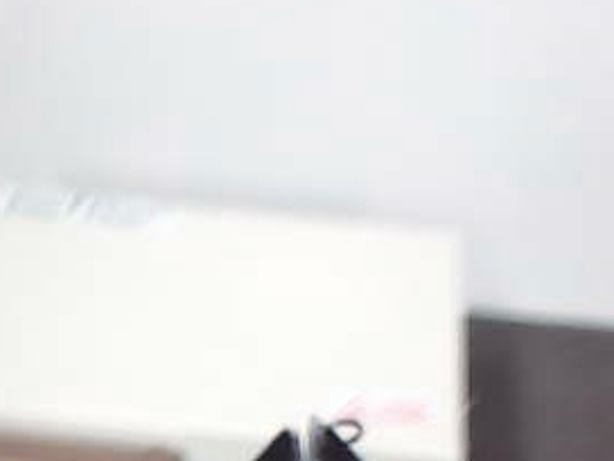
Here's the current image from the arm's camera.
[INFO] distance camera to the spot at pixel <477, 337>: 90.8 centimeters
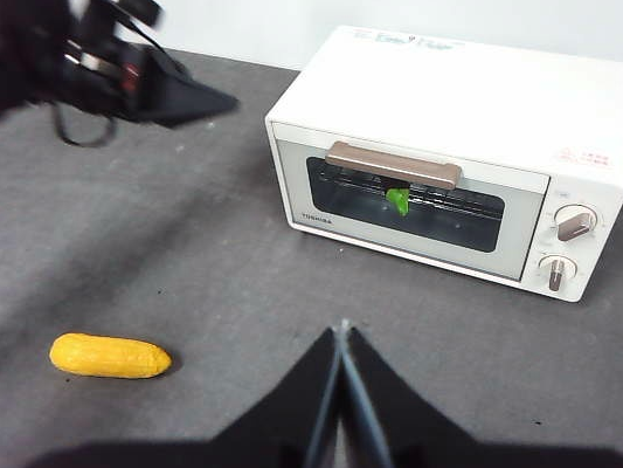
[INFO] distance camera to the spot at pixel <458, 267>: 60.8 centimeters
